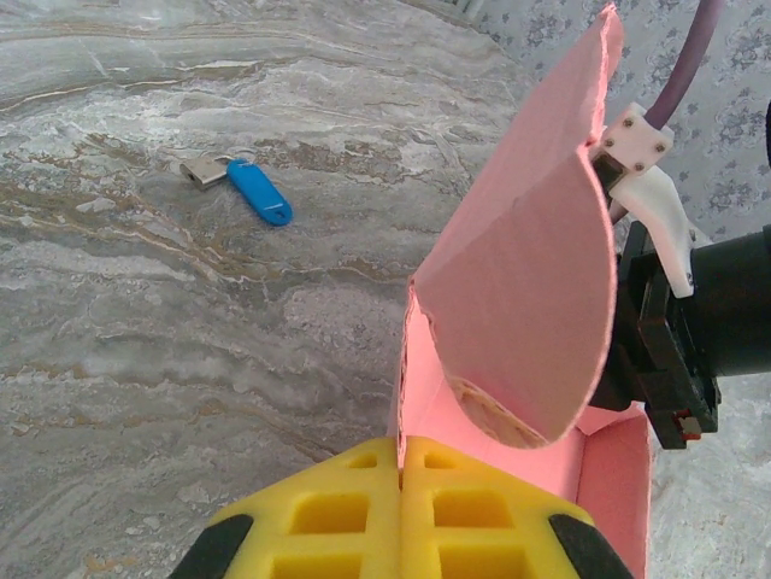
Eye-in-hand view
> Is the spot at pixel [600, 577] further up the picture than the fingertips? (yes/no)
no
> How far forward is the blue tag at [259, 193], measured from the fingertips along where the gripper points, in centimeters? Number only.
19.7
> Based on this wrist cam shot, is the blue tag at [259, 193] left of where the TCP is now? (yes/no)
yes
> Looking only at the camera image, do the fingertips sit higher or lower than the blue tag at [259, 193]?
lower
